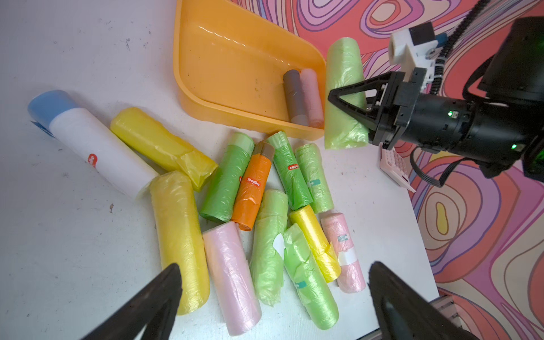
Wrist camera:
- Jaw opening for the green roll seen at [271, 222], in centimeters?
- About 4.8 cm.
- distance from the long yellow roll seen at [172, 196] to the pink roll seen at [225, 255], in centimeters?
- About 10.1 cm.
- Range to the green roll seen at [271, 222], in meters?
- About 0.303 m.
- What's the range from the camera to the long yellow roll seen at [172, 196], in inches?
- About 9.6 in.
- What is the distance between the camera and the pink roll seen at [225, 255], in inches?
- About 10.1 in.
